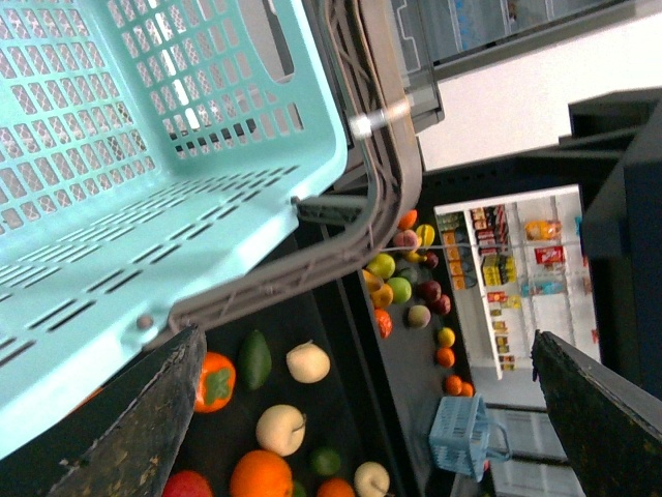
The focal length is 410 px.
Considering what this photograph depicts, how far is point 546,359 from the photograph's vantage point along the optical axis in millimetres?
95

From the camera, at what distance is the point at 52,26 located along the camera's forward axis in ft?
1.085

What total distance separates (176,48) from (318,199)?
22.1 cm

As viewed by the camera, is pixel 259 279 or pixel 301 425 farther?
pixel 301 425

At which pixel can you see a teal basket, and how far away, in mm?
(124, 154), 379 mm

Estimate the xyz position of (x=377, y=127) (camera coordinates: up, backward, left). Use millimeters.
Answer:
(48, -158, -18)

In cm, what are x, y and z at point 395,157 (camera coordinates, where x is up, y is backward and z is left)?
(3.8, -16.5, -2.6)

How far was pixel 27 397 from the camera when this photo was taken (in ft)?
0.464

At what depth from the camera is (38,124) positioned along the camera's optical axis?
316mm

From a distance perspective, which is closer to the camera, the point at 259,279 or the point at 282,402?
the point at 259,279

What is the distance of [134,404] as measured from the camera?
0.070 meters

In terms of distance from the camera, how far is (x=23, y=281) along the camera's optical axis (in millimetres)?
245

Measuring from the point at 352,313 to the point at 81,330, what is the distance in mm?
863

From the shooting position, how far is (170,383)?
8.2cm

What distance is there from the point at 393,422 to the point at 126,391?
3.668ft

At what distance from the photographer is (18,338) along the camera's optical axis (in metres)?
0.178

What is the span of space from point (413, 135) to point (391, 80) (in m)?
0.024

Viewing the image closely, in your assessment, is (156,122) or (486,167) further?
(486,167)
